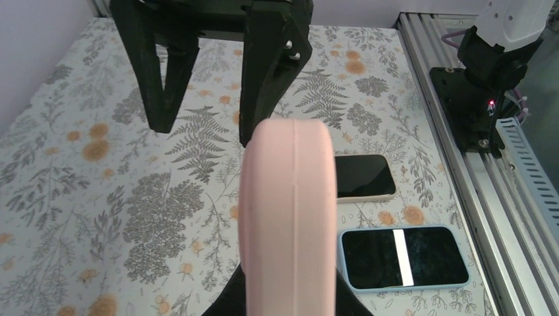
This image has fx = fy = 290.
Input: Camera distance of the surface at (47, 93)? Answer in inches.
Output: Approximately 20.2 inches.
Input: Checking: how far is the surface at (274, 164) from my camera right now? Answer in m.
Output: Approximately 0.064 meters.
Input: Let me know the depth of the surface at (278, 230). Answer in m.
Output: Approximately 0.061 meters.
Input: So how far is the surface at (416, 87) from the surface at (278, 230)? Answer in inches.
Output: Approximately 22.3 inches.
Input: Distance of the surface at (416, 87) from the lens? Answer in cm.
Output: Approximately 54.2 centimeters.
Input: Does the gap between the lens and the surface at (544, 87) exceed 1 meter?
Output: No.
